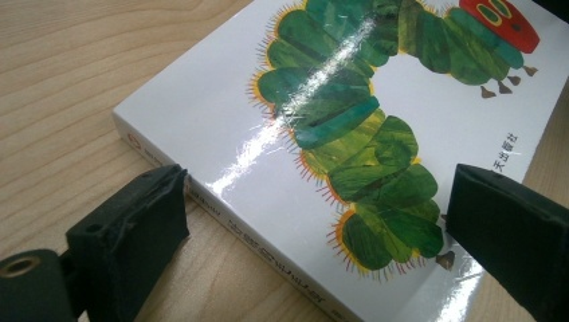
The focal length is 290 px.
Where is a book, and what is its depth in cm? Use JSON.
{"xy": [321, 112], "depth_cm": 10.1}
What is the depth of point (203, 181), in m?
0.08
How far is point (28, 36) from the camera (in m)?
0.12
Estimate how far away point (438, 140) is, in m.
0.11
